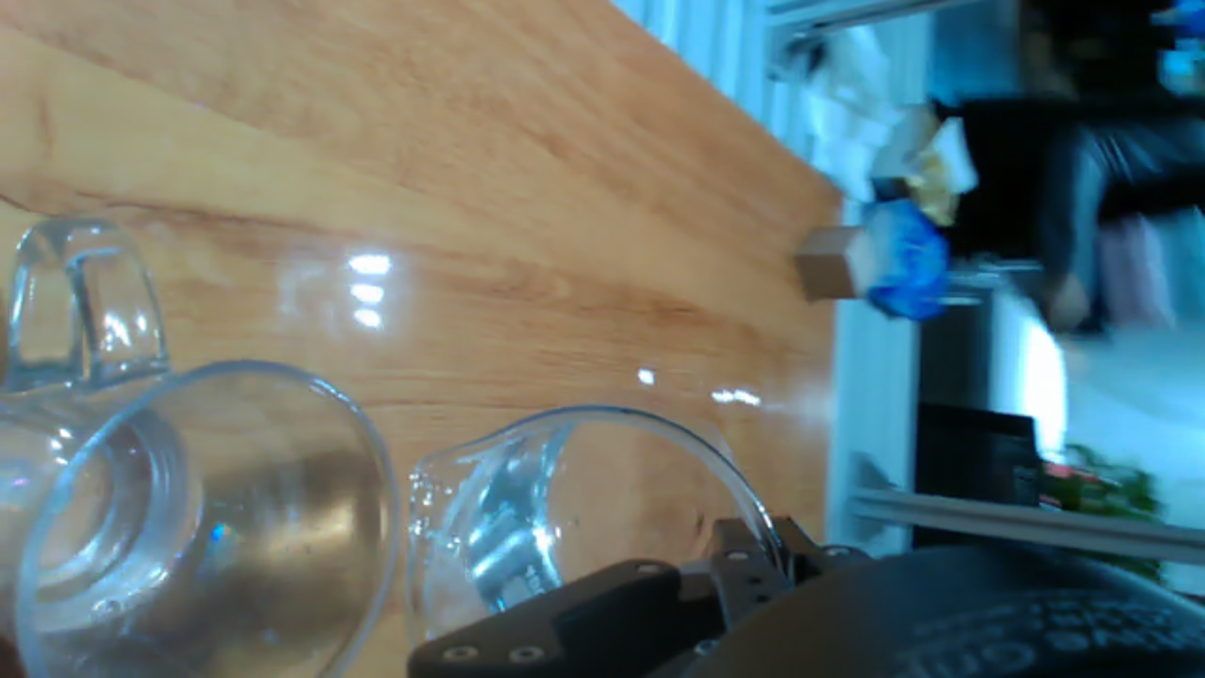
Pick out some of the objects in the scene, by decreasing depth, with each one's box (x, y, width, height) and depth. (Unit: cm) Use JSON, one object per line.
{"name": "green plant", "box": [1043, 444, 119, 138], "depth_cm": 195.9}
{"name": "blue plastic bag", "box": [866, 200, 83, 120], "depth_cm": 93.1}
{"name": "brown cardboard box", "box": [796, 226, 80, 75], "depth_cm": 74.5}

